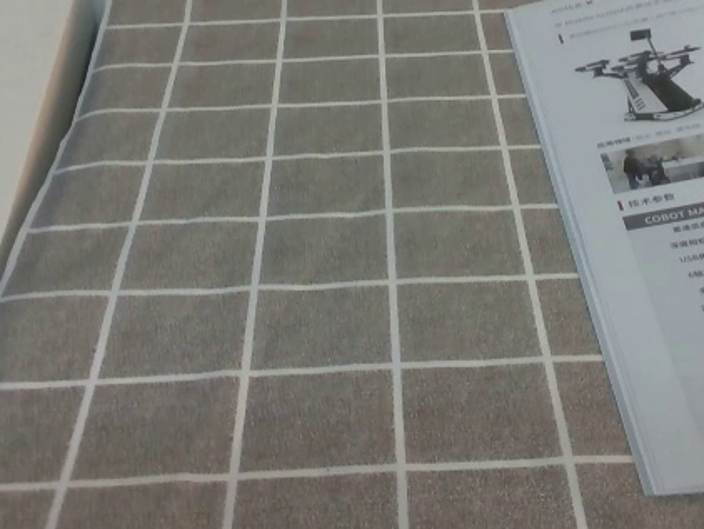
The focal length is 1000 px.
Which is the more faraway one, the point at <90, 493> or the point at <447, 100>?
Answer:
point at <447, 100>
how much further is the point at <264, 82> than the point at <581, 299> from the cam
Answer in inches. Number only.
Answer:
4.7
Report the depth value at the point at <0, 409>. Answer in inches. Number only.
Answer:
12.8
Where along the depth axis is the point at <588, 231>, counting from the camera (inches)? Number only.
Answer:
14.2
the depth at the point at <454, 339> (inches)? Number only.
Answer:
12.9
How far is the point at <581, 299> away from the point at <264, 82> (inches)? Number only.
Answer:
7.6
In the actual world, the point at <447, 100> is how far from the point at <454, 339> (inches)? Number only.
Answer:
5.6
